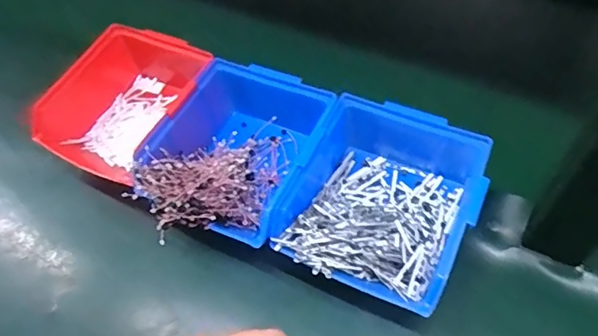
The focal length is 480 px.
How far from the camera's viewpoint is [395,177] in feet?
1.336

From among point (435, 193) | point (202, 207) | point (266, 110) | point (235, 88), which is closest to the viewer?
point (202, 207)

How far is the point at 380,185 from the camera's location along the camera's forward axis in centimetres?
40.5

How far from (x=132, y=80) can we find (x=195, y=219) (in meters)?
0.218

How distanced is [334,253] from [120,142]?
231 millimetres

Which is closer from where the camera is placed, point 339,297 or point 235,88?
point 339,297

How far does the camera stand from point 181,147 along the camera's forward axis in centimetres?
40.9

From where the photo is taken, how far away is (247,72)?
1.351ft

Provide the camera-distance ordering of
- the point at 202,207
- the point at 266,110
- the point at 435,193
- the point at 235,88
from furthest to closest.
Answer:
the point at 266,110 > the point at 235,88 > the point at 435,193 > the point at 202,207

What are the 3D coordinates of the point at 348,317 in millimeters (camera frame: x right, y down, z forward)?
(38, 113, 364)

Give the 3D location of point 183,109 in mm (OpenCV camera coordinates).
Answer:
(-97, -49, 400)

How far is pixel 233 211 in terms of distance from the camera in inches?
14.65

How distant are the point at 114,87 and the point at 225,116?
0.130m

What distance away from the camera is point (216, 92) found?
42.9 cm

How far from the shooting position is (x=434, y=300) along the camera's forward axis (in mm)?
306

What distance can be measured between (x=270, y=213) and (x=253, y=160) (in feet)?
0.303

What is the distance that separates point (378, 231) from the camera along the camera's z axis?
0.353 metres

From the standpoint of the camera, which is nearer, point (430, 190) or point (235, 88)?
point (430, 190)

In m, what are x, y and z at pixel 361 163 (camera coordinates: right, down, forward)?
(0.055, -0.004, 0.421)

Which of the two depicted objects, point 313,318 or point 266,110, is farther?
point 266,110

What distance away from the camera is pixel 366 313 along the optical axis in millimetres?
363

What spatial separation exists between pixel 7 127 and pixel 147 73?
14.9cm

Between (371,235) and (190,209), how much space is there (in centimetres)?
13.5
